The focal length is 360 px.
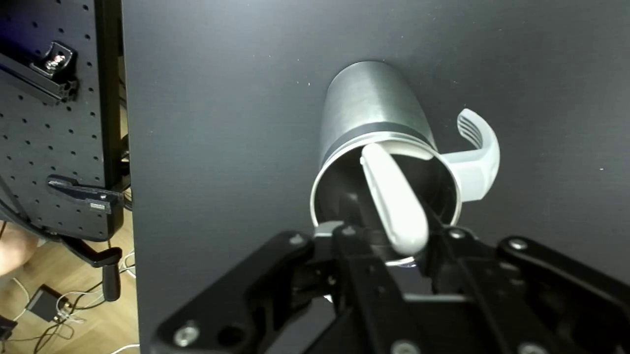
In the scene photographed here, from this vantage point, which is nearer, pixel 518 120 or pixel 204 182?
pixel 518 120

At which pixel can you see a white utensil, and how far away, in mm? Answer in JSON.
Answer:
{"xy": [393, 201], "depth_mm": 152}

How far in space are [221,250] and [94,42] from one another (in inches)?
12.04

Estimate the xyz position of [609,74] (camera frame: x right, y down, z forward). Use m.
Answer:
(0.305, -0.109, 0.377)

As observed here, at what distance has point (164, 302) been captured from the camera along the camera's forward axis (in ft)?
1.906

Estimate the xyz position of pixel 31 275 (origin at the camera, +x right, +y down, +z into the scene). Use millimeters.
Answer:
(-1327, 450, 1684)

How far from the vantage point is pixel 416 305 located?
9.3cm

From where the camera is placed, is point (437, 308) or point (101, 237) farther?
point (101, 237)

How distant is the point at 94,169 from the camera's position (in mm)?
477

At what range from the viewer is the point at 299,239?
12.2cm

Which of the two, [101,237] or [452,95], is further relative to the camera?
[101,237]

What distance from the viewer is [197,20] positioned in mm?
389

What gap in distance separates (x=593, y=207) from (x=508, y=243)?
0.423m

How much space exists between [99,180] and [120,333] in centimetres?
167.9

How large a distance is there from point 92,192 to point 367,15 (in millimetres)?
410

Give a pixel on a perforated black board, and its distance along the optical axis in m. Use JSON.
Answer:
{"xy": [49, 137], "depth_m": 0.462}

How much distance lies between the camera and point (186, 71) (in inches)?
16.29

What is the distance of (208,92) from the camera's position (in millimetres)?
422

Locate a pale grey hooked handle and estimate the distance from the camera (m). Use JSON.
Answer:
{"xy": [477, 162], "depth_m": 0.205}

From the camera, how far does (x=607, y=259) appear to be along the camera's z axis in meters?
0.475
